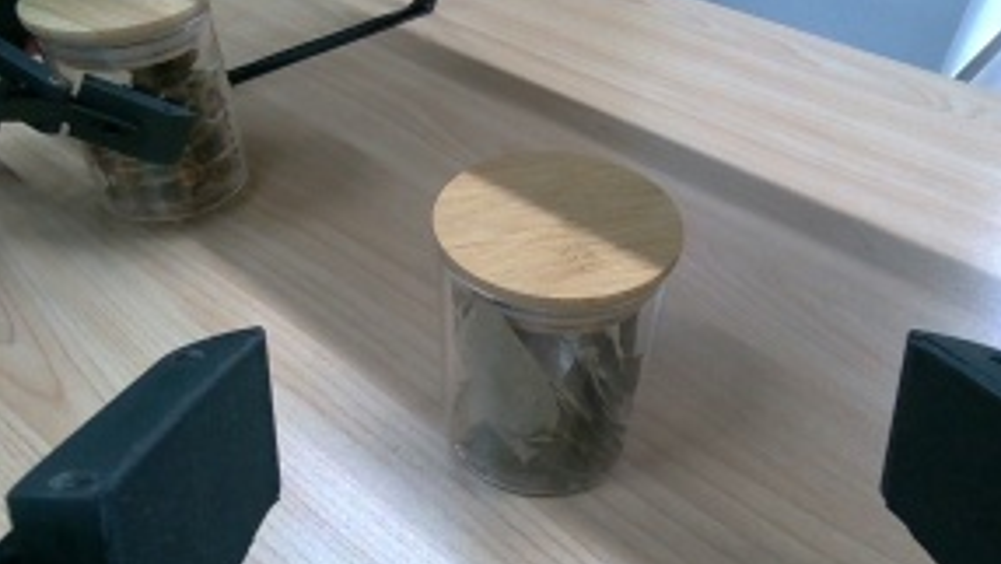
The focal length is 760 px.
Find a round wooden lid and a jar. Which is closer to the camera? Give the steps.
Round wooden lid: pixel (120, 1), depth ≈ 27.6 cm
Jar: pixel (558, 229), depth ≈ 20.1 cm
Compare the depths: 20.1 < 27.6
Closer to the camera: jar
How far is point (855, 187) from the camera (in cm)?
37.9
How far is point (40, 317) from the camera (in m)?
0.29
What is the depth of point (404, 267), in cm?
32.2
